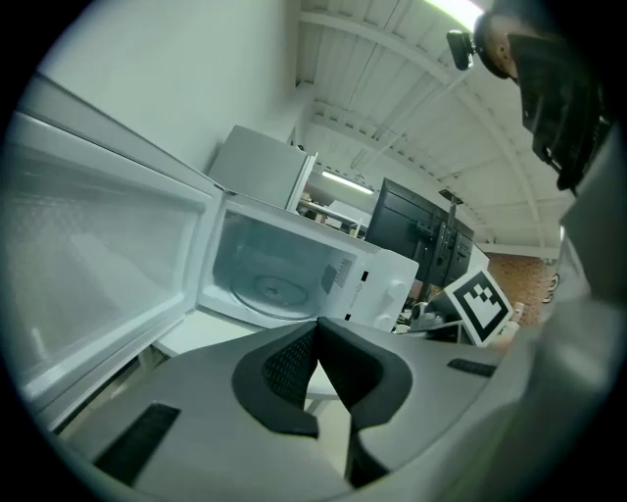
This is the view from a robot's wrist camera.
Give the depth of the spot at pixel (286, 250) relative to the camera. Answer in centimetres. Measured from the camera, the spot at pixel (286, 250) is 53.0 centimetres away.
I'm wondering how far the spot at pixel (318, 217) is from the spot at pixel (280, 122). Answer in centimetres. Straight-line distance, the spot at pixel (280, 122) to the spot at pixel (318, 217): 226.0 centimetres.
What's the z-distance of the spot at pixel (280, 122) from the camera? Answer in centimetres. The spot at pixel (280, 122) appears at a camera distance of 121.7 centimetres.
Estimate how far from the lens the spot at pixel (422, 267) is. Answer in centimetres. The spot at pixel (422, 267) sits 102.5 centimetres from the camera.
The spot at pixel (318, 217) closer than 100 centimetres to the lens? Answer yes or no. No.
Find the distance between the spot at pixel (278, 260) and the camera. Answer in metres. From where the picture was taken, the spot at pixel (278, 260) is about 0.528 metres away.
